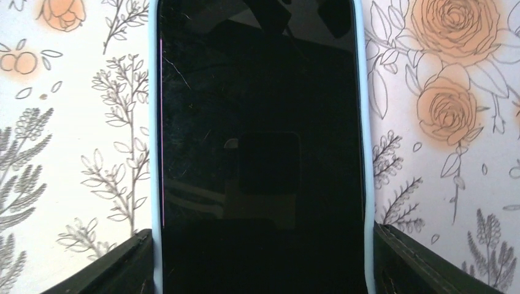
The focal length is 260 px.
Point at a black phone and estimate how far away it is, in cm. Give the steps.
Location: (260, 179)
Edge pixels: (157, 146), (361, 146)
Span in the image = 361 - 157 = 204 px
Actual span ≈ 7.4 cm
Distance = focal length · actual span / span in the image = 260 · 7.4 / 204 = 9.4 cm
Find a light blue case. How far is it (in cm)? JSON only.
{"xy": [365, 103], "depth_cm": 10.0}
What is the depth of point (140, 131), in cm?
10.2
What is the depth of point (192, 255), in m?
0.091
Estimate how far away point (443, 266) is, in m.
0.063
